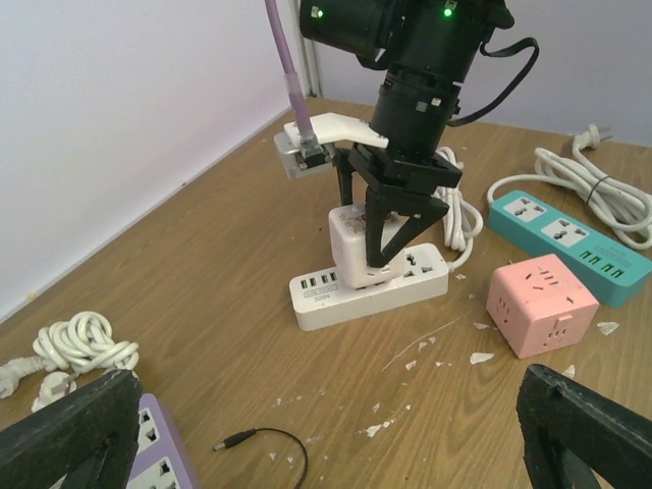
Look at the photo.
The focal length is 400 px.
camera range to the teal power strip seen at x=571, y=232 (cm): 40
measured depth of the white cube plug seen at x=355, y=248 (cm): 34
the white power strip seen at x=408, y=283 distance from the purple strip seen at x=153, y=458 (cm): 26
